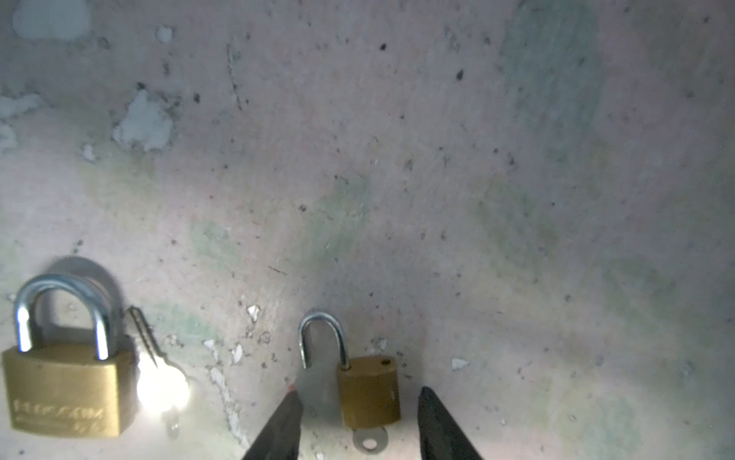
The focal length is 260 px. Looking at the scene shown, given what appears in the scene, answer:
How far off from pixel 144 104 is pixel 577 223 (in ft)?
0.476

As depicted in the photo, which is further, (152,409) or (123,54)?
(152,409)

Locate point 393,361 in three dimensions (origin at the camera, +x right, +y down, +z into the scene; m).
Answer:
(0.013, 0.036, 0.091)

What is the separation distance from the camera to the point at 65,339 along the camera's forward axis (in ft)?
0.297

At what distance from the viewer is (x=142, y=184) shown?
0.270 ft

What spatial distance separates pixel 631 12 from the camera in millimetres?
78

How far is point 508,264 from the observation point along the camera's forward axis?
91 millimetres

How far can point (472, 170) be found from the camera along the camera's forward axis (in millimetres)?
85

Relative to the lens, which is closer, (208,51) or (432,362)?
(208,51)

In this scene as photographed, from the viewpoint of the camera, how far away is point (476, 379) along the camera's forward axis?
0.098 m

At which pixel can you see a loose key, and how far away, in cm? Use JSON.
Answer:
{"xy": [159, 378], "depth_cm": 9.4}

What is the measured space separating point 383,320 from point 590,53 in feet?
0.336

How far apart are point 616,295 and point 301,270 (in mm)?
115

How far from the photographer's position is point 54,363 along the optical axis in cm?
8.2

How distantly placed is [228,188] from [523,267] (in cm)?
10.4

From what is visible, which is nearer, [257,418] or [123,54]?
[123,54]

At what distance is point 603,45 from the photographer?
7.9 cm

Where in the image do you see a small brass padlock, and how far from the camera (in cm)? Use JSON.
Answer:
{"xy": [368, 392], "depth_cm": 8.7}

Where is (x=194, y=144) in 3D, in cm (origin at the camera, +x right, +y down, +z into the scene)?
(-5.1, -3.1, 8.1)
